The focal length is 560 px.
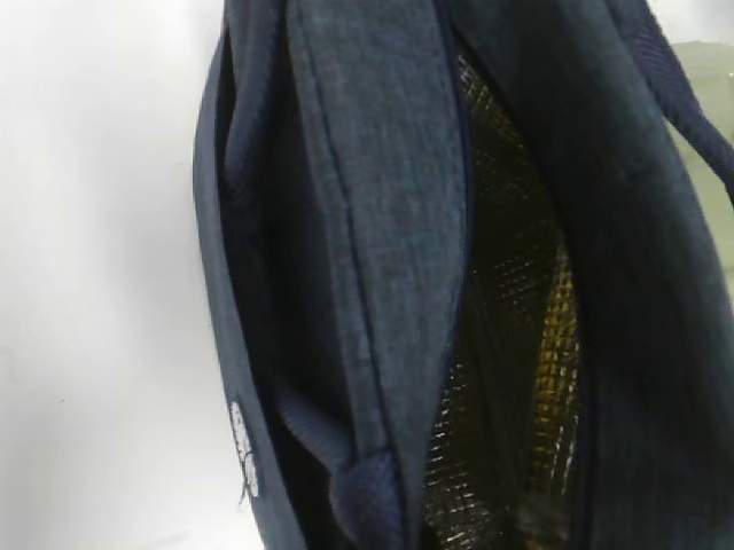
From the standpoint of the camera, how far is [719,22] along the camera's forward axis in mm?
363

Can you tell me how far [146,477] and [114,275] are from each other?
0.112 meters

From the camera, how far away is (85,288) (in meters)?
0.319

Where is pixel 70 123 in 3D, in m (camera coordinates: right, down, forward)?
(-0.171, -0.077, 0.328)

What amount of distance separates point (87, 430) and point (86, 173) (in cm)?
14.3

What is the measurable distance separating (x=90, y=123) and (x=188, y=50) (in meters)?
0.071

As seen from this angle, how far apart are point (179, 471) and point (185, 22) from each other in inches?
10.22

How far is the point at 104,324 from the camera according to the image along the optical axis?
0.317 meters

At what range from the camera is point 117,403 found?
0.313 metres

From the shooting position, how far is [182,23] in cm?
33.9

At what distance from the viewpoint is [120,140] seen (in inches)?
12.95

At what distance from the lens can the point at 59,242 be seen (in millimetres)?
320

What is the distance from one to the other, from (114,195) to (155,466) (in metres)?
0.154

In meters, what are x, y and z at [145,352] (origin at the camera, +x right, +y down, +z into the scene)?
(-0.124, 0.054, 0.318)

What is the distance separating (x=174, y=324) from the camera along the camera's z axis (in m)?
0.321

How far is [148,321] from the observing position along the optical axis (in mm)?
320

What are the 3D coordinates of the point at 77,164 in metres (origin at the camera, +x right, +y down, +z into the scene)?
(-0.166, -0.053, 0.325)

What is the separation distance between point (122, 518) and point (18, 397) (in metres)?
0.087
